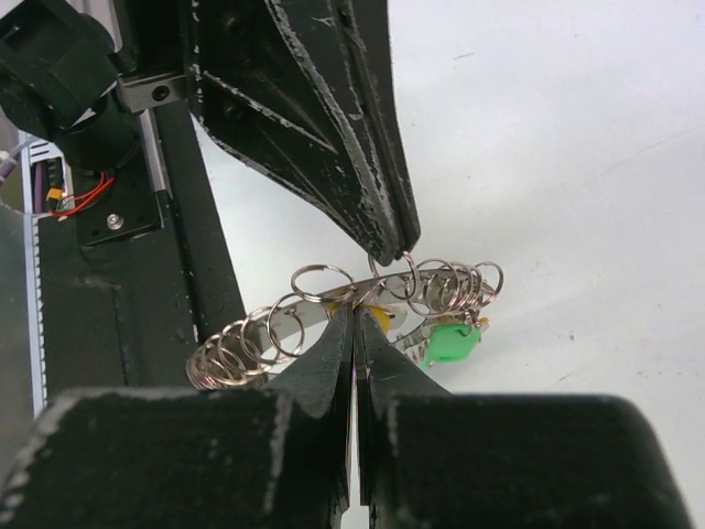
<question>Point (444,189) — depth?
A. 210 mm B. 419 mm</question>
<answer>B</answer>
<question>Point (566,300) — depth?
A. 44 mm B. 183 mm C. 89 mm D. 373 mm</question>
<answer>D</answer>
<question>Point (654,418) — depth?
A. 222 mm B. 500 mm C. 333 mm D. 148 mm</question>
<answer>C</answer>
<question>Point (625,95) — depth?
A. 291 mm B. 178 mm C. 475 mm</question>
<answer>C</answer>
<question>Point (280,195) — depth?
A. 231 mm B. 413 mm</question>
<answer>B</answer>
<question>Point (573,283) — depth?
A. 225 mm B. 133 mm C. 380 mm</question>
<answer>C</answer>
